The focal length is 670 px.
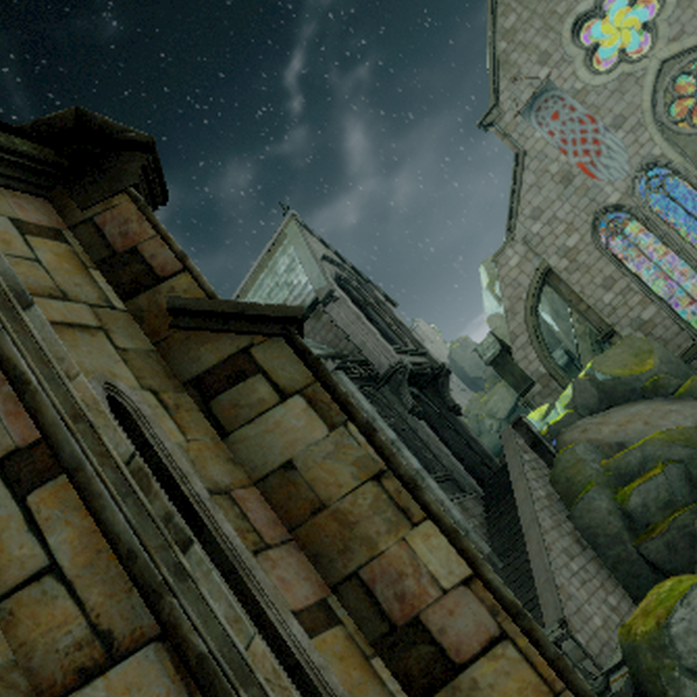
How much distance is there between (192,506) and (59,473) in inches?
59.2

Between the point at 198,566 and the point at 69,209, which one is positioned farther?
the point at 69,209

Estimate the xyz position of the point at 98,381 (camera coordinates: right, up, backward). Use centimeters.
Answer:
(-157, -23, -419)

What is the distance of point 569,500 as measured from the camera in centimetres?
2092

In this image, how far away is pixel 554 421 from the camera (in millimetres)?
25909

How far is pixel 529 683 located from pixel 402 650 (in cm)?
81

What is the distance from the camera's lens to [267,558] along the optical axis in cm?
396

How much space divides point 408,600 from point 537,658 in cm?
88

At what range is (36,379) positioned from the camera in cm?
275

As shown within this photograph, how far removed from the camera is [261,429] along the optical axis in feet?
15.5

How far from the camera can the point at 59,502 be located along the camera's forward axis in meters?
2.41

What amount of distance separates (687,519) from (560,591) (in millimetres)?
4629

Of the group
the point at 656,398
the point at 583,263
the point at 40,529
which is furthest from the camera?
the point at 583,263

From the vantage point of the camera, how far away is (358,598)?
4.07 metres

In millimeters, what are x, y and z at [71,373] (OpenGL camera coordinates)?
(-1202, -126, -2897)

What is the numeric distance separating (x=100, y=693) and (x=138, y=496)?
2.51ft

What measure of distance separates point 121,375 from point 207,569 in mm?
2387

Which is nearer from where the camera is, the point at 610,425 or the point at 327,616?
the point at 327,616

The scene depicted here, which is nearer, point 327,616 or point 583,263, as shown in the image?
point 327,616

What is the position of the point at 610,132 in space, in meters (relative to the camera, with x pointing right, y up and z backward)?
(11.10, 8.80, -30.76)

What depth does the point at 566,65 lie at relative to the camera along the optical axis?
32.1 meters

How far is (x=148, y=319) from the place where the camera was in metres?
5.21

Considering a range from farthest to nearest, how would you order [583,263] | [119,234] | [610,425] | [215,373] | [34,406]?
1. [583,263]
2. [610,425]
3. [119,234]
4. [215,373]
5. [34,406]
